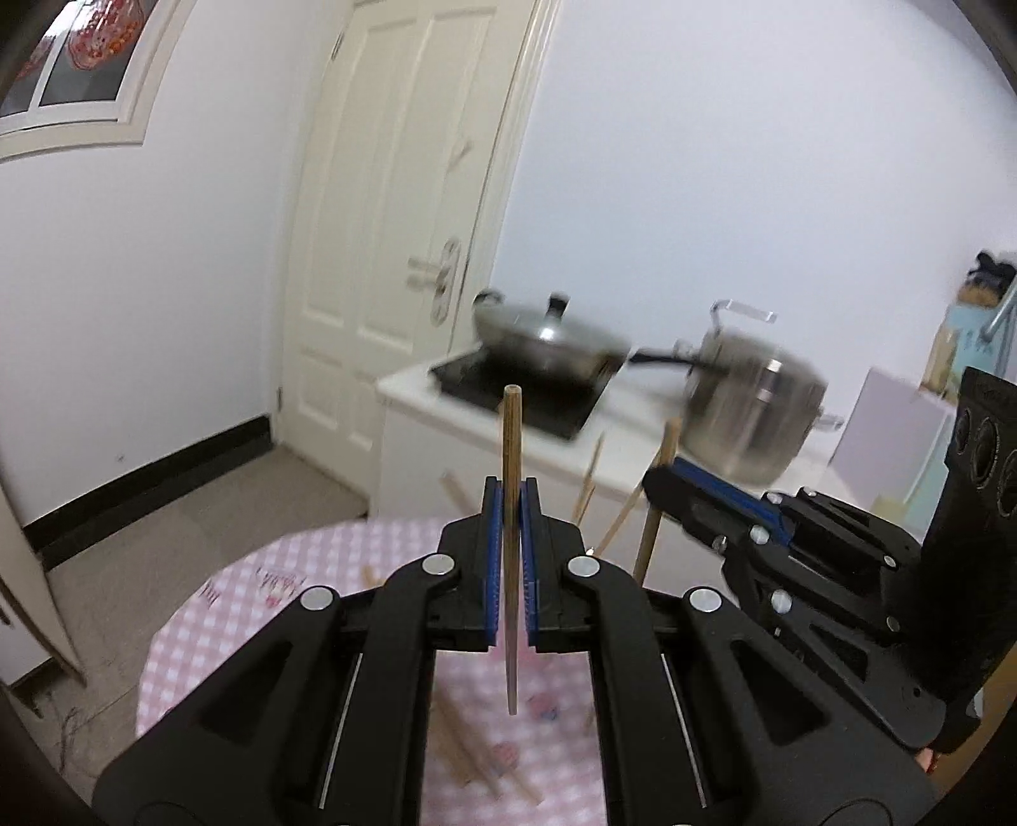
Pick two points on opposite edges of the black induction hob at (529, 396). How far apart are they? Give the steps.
Real size ~ 27.9 cm
Edge pixels: (432, 373), (592, 411)
Size in pixels = sqrt((592 - 432)**2 + (411 - 373)**2) = 164 px
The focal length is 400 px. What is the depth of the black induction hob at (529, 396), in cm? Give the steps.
Distance from the camera = focal length * real size / size in pixels = 400 * 27.9 / 164 = 68.0 cm
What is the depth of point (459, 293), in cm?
108.1
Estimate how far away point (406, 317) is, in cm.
117.4
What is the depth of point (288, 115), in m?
1.06
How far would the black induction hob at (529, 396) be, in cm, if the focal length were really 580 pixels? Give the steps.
Distance from the camera = focal length * real size / size in pixels = 580 * 27.9 / 164 = 98.7 cm
